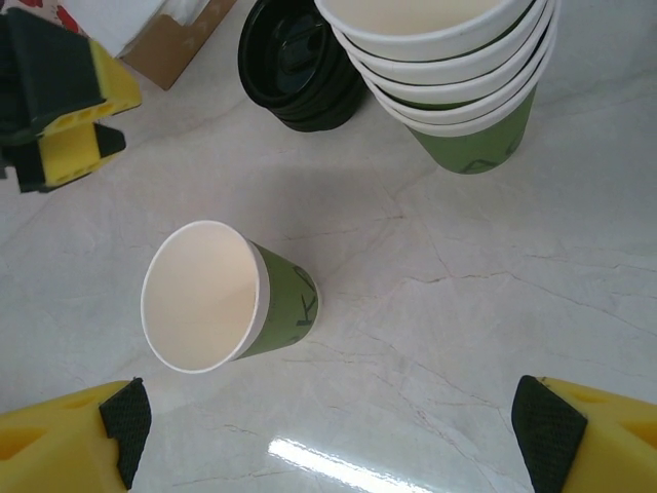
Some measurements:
Q1. Hey, which is nearer the camera, the point at (557,355) or the point at (258,30)? Answer in a sentence.
A1. The nearer one is the point at (557,355).

Q2. Of the two, the point at (231,417) and the cup near (221,298), which is closest to the camera? Answer in a sentence.
A2. The cup near (221,298) is closer.

Q3. What is the distance between the cup near (221,298) and the point at (470,374), measured point to point, in inches? Tell me briefly.
A3. 7.0in

Q4. Camera distance of the point at (208,232), in inches? Tell me briefly.
A4. Roughly 9.6in.

Q5. Does the point at (225,120) lie beyond 7in of the camera? (Y/N)
A5. Y

